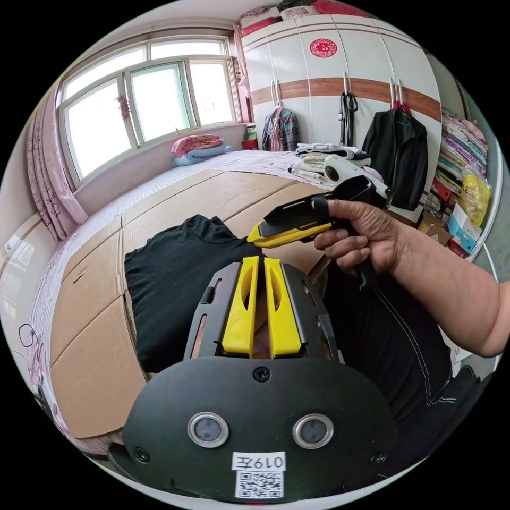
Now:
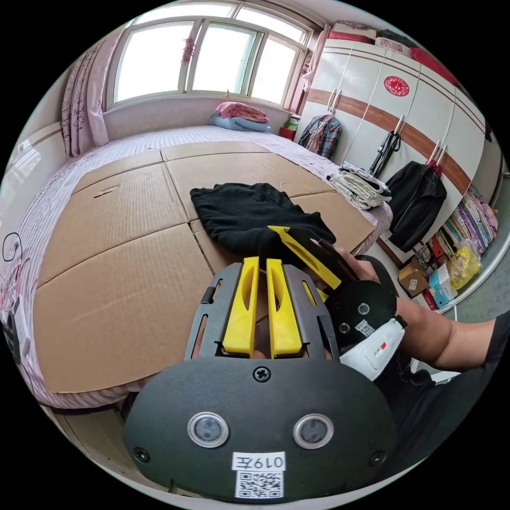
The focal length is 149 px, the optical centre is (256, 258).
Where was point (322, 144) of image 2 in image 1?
[284, 139]
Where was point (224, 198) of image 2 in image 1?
[150, 254]
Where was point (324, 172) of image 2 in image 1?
[286, 166]
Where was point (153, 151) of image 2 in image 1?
[118, 218]
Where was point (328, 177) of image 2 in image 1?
[289, 169]
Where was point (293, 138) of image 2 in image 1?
[257, 147]
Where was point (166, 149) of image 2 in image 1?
[128, 211]
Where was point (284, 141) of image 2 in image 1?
[244, 154]
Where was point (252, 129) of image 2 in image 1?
[211, 156]
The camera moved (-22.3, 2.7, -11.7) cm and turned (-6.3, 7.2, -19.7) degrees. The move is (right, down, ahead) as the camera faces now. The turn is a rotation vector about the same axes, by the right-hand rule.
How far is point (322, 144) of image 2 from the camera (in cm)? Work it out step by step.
In image 1: (284, 139)
Lens distortion: too large to triangulate
Estimated depth ≈ 186.7 cm
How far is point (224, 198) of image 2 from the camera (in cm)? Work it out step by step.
In image 1: (150, 254)
Lens distortion: too large to triangulate
Estimated depth ≈ 43.8 cm
